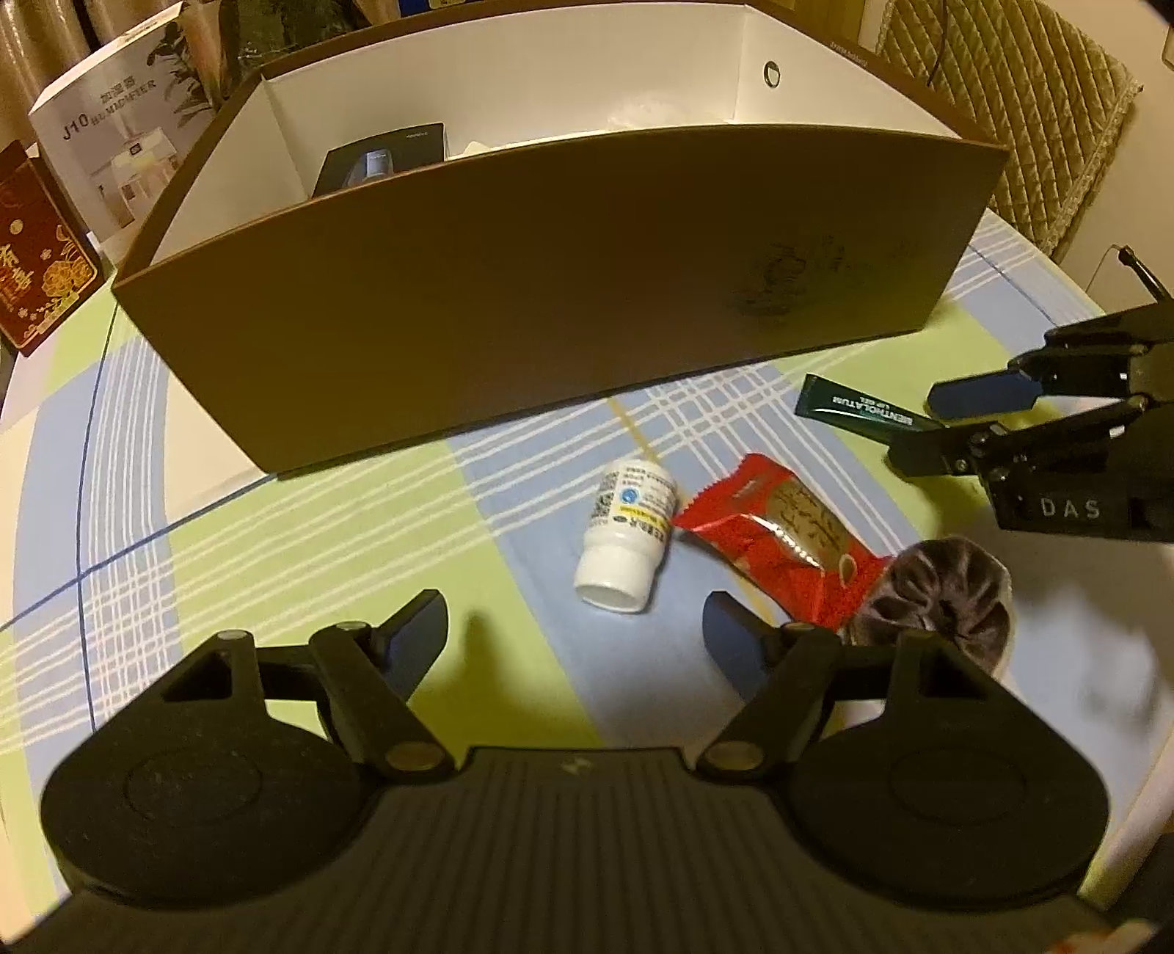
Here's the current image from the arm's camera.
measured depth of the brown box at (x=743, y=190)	0.15 metres.
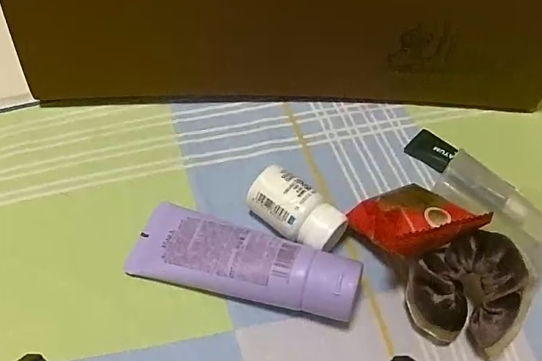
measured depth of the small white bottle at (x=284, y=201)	0.26 metres.
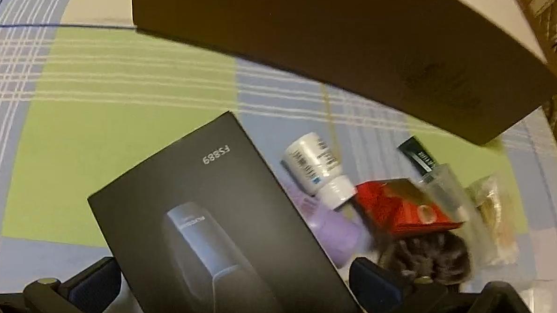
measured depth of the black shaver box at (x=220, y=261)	0.14 metres.
